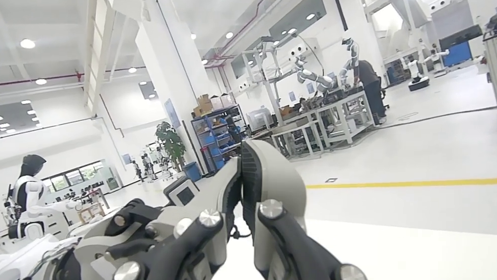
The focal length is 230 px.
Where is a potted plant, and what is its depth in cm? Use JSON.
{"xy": [167, 136], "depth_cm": 462.5}
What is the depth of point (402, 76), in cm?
616.3
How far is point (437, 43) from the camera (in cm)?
593.2
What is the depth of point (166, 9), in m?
4.06
